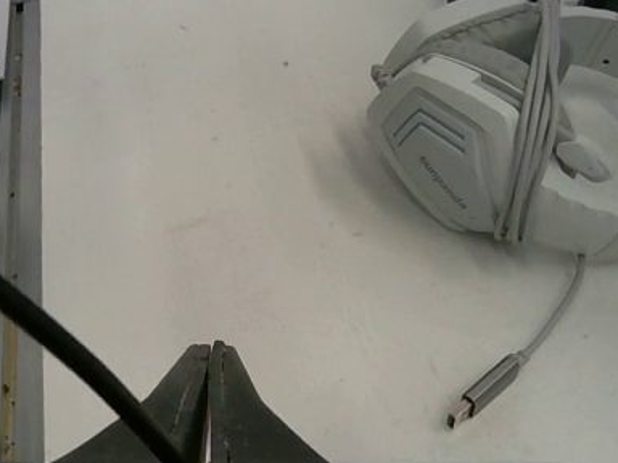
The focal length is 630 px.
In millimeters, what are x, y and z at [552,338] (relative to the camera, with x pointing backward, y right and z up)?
(-346, 129, -57)

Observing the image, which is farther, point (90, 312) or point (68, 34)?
point (68, 34)

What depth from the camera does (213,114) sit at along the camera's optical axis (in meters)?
0.496

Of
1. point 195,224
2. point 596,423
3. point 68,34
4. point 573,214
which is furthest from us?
point 68,34

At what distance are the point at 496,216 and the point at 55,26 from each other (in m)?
0.472

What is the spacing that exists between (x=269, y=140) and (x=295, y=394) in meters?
0.210

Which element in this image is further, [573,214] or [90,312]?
[90,312]

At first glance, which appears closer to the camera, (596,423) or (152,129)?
(596,423)

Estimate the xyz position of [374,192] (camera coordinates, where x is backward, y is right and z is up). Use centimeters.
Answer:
(-42.9, 4.2, 2.5)

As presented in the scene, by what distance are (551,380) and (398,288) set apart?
9.4cm

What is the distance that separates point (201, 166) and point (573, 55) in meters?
0.261

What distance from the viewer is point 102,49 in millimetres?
574

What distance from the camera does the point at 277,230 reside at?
409mm

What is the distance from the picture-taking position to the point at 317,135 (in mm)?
471

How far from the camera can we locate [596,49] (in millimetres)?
445

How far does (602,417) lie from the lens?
0.314 metres

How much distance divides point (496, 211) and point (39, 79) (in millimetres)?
423

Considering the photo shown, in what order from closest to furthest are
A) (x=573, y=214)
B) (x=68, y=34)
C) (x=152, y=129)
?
(x=573, y=214) < (x=152, y=129) < (x=68, y=34)

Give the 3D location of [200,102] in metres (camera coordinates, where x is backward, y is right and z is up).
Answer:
(-0.509, -0.088, 0.103)

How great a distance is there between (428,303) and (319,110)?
19.3 centimetres

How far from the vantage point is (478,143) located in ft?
1.116

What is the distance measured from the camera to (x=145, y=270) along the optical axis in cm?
39.1

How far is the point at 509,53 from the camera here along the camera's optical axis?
15.27 inches
